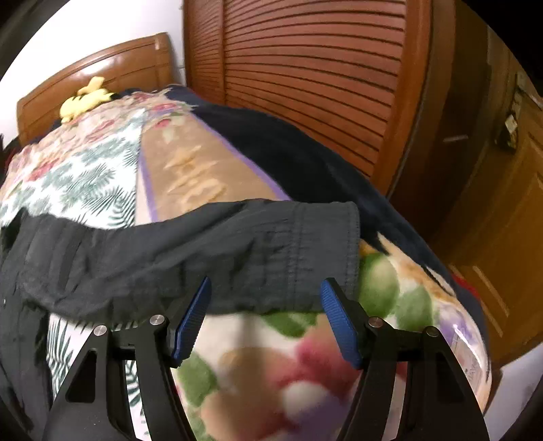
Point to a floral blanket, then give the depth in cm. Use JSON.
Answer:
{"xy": [305, 366], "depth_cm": 11.4}

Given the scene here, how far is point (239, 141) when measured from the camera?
1.043 ft

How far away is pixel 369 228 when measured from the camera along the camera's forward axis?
201mm

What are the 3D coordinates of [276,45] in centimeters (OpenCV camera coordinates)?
(2.4, -40.3, 34.1)

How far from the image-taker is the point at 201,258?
0.159 meters

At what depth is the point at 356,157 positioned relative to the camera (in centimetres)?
31.1

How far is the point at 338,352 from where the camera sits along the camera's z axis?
117 millimetres

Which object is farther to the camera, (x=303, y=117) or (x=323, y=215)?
(x=303, y=117)

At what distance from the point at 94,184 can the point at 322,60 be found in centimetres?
51.1

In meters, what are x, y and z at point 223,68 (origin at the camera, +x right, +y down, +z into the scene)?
(-0.153, -0.565, 0.587)

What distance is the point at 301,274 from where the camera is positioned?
0.485 ft

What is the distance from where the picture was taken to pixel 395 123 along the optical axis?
217 millimetres

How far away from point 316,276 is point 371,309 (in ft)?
0.173

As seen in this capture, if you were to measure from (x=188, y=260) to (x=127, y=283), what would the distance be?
68 millimetres

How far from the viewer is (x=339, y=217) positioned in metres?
0.161

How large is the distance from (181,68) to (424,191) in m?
1.869

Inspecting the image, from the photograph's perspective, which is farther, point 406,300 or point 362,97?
point 362,97

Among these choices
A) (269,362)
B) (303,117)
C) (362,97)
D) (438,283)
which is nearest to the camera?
(269,362)
